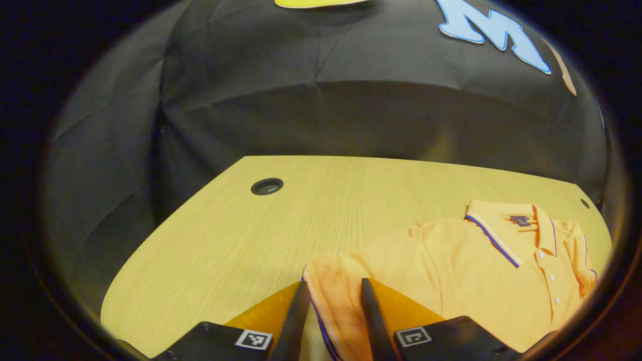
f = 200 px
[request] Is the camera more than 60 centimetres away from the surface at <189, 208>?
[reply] no
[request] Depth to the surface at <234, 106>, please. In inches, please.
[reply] 18.0
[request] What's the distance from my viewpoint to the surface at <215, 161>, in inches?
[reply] 21.8
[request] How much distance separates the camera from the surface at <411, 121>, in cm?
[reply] 36.0
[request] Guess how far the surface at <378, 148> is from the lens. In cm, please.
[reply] 41.0
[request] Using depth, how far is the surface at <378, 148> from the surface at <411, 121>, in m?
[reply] 0.102
